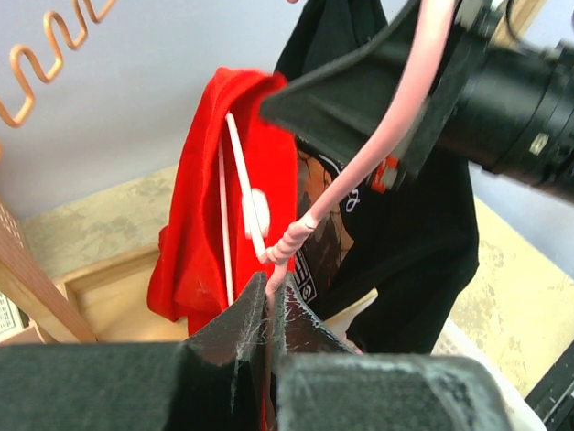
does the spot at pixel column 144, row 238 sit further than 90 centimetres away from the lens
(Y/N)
N
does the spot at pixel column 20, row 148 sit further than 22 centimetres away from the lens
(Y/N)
Y
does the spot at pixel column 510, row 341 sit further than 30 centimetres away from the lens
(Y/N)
Y
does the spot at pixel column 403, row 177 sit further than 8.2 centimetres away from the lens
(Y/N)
Y
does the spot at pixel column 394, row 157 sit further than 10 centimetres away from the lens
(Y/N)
Y
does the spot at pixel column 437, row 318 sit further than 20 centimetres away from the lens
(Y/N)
Y
